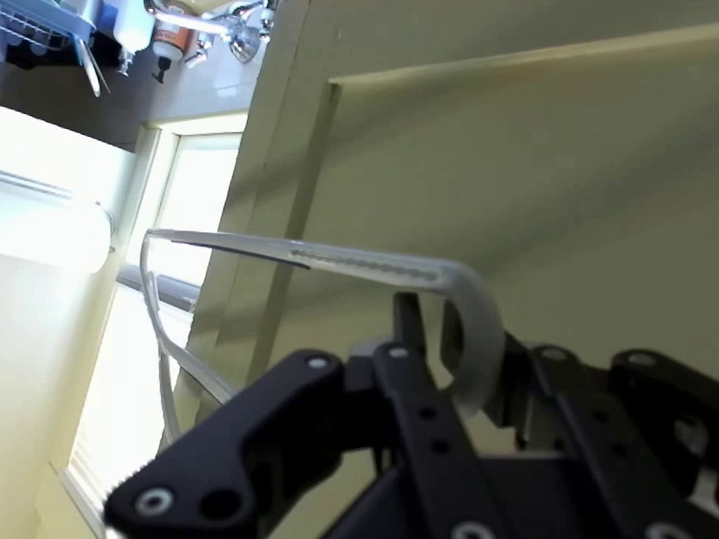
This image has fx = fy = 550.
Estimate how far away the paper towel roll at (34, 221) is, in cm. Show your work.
Physical size ~ 14.9 cm
Edge pixels: (26, 258), (40, 194)
Apparent size = sqrt((40 - 26)**2 + (258 - 194)**2) = 66 px
Distance = focal length * physical size / apparent size = 550 * 14.9 / 66 = 124.2 cm
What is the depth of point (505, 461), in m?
0.094
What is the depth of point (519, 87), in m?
0.232
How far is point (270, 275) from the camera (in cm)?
32.2
